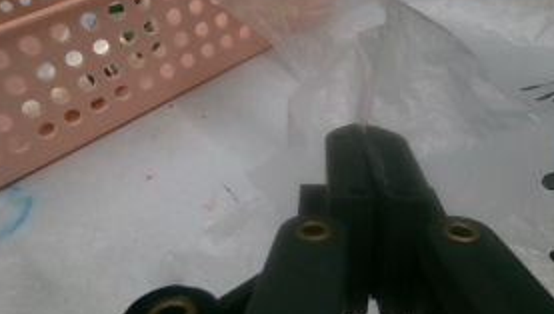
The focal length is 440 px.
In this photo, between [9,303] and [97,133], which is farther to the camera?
[97,133]

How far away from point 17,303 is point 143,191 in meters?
0.07

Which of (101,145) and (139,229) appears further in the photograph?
(101,145)

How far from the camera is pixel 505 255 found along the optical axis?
6.2 centimetres

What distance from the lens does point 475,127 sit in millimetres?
215

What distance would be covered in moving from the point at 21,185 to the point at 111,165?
0.160 feet

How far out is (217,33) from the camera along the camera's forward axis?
28.5 centimetres

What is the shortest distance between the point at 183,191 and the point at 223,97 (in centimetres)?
8.0

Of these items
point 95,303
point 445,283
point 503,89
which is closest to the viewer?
point 445,283

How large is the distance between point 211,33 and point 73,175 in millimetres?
117

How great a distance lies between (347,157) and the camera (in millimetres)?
93

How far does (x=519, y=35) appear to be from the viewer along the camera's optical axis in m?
0.28

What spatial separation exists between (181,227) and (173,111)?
0.313 ft

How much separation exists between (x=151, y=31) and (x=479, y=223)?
23.3 centimetres

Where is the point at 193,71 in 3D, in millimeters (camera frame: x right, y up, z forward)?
(-54, 56, 290)

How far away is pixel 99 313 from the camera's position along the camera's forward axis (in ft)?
0.63

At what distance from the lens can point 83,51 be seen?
23.9 centimetres

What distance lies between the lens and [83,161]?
26.5 cm

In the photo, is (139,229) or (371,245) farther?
(139,229)

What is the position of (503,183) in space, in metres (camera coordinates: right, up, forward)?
(0.110, -0.013, 0.200)

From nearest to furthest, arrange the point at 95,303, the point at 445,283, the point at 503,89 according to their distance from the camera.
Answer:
the point at 445,283, the point at 95,303, the point at 503,89

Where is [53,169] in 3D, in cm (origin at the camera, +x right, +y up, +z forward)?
(-12.7, -0.7, 26.4)

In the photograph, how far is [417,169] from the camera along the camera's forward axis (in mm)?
86
